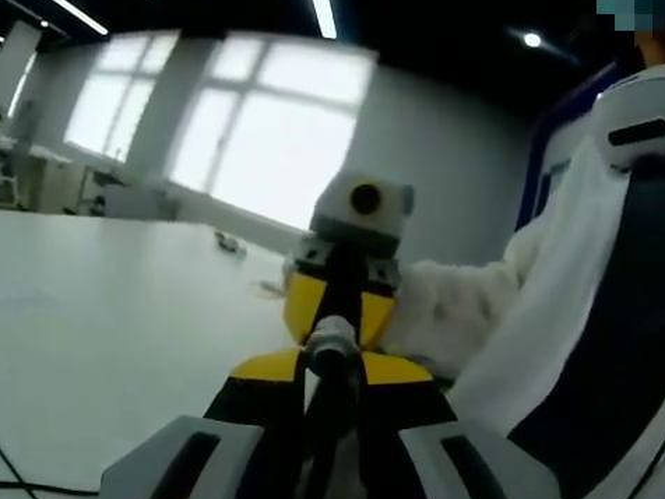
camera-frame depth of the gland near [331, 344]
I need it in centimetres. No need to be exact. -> About 11 cm.
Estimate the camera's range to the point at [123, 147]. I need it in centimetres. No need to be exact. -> I'd say 259 cm.
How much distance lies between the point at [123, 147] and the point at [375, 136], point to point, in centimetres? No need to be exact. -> Somewhere around 274 cm.
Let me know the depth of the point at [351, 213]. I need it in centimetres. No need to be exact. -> That's 24 cm.
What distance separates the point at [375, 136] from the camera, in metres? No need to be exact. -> 2.31 m or so.
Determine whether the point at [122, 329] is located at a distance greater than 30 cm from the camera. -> yes
